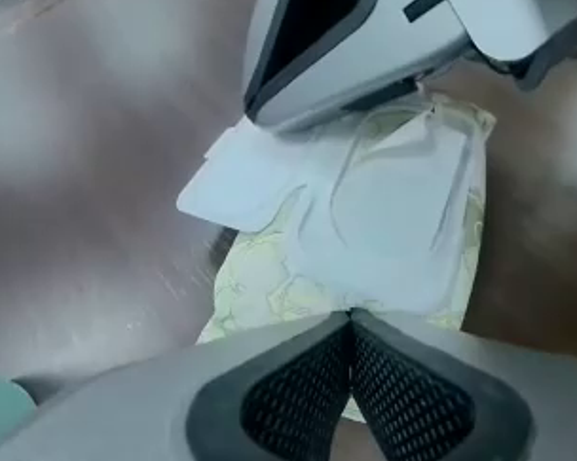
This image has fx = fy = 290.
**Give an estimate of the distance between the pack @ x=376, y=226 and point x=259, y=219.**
0.047 m

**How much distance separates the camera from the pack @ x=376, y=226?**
0.107 m

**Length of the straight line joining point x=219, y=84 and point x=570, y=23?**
0.235 m

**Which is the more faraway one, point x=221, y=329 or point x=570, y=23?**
Point x=221, y=329

